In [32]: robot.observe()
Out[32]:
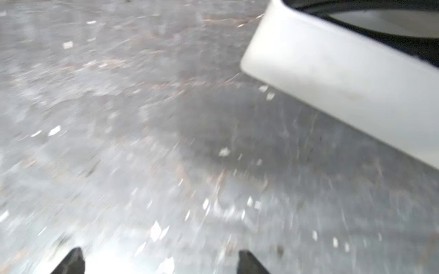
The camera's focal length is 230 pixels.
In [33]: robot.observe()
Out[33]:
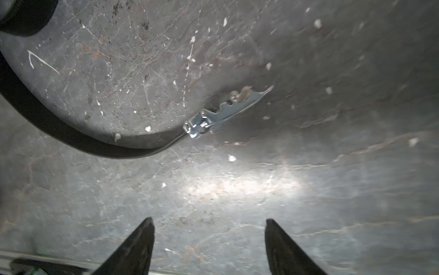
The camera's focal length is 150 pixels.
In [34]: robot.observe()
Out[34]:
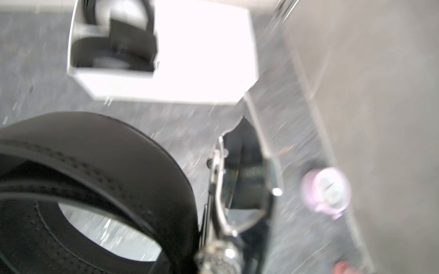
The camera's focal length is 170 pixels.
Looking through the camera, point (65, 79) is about 30.1 cm away.
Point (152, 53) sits 24.6 cm from the camera.
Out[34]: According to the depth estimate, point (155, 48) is 25.2 cm from the camera.
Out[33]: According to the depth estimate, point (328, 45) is 14.1 cm from the camera.
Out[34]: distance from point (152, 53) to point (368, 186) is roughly 52.0 cm
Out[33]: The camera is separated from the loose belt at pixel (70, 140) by 22.6 cm.
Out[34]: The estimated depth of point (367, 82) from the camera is 39.0 cm.
